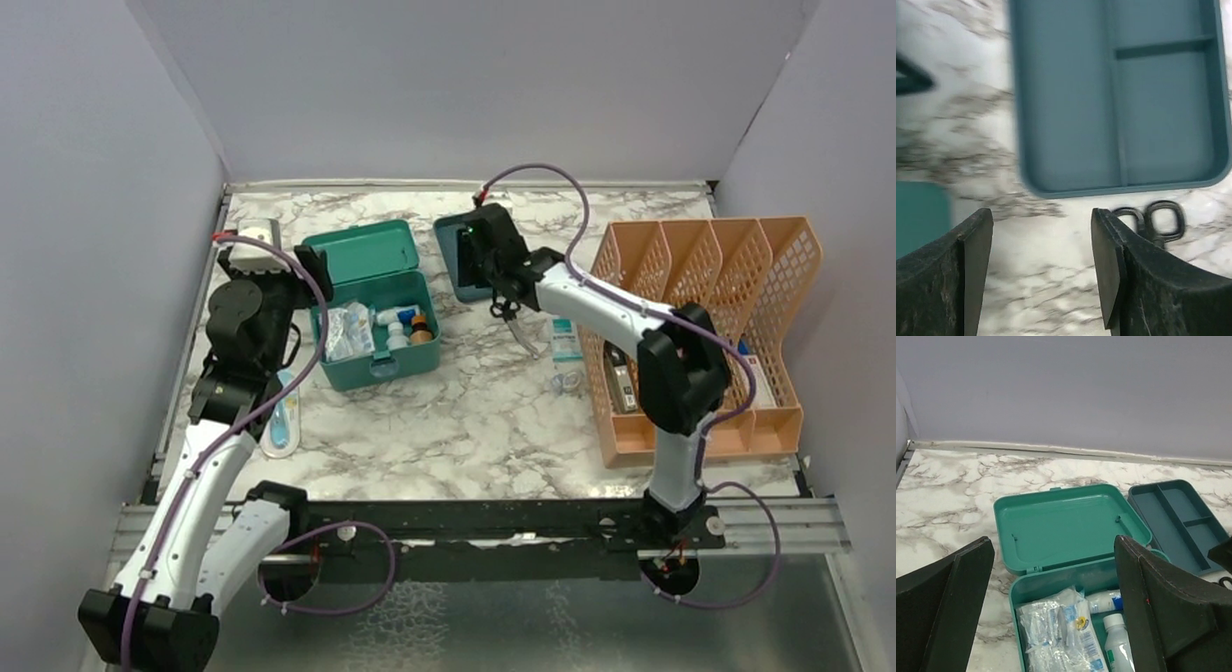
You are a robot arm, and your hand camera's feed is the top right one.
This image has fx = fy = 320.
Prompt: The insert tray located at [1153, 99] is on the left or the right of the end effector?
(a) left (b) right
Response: (b) right

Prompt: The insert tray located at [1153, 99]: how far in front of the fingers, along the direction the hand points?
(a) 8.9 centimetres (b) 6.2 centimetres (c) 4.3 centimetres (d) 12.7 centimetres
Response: (d) 12.7 centimetres

